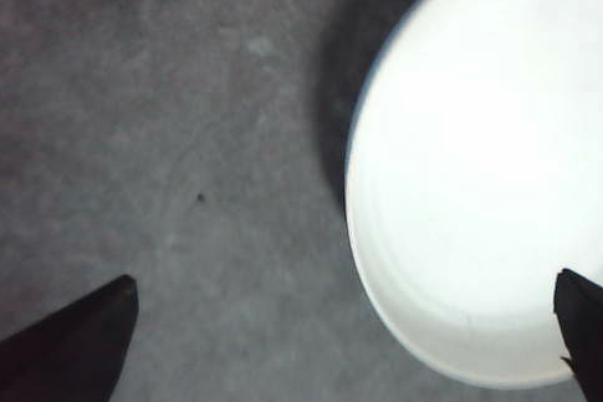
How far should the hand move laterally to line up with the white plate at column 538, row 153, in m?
right by 0.089

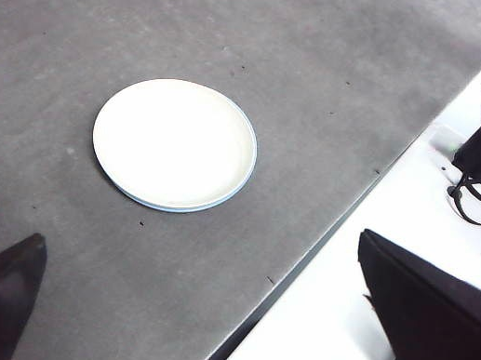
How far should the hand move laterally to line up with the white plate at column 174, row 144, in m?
left by 0.040

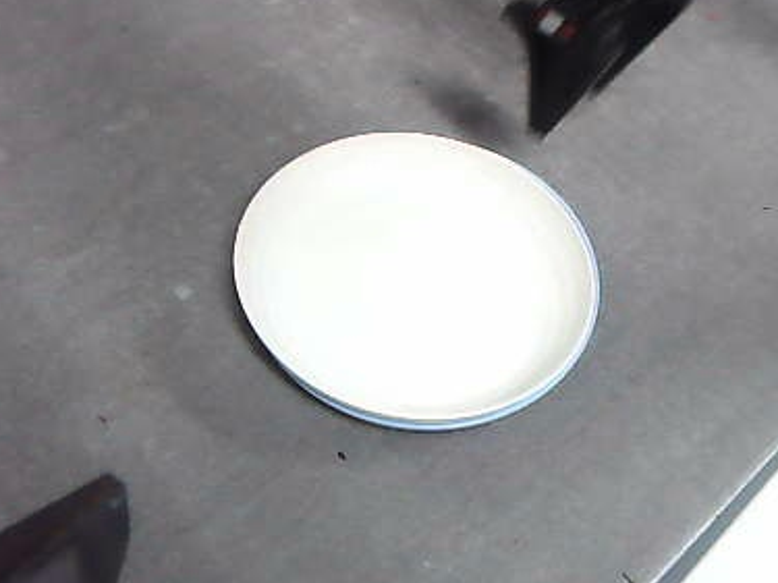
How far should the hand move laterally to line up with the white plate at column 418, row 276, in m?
left by 0.038

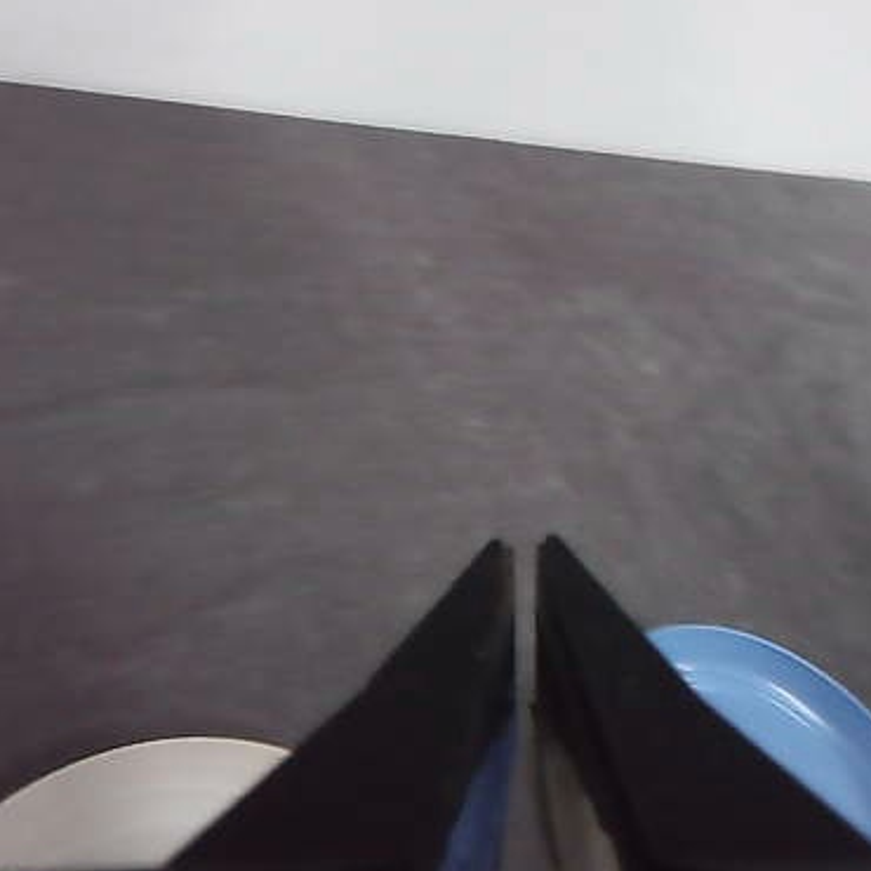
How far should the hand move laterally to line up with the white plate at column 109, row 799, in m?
left by 0.149

